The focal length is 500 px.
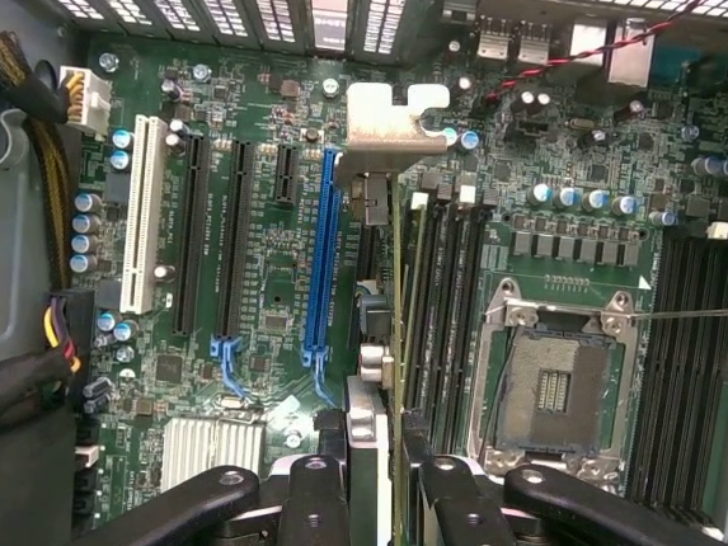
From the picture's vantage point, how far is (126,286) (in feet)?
0.704

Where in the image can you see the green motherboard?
(271, 304)

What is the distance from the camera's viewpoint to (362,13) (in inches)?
7.14

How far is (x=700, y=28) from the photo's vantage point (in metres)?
0.206

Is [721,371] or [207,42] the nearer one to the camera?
[207,42]

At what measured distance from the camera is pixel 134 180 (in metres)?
0.213

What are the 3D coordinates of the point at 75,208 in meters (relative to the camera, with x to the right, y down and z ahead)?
(-0.130, -0.029, 0.220)

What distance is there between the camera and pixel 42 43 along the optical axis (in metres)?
0.199

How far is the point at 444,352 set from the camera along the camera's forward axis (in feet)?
0.770

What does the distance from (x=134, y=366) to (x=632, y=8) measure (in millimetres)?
262

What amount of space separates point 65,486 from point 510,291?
212 mm

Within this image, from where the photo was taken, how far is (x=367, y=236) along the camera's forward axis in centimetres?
22.9

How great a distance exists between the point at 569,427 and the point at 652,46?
0.173m

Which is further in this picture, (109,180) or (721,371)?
(721,371)

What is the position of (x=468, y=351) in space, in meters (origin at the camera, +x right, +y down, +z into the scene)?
(0.049, 0.037, 0.236)

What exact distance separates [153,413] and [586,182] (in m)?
0.231

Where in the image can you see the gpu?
[393,291]

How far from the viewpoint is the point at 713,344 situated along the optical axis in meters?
0.244
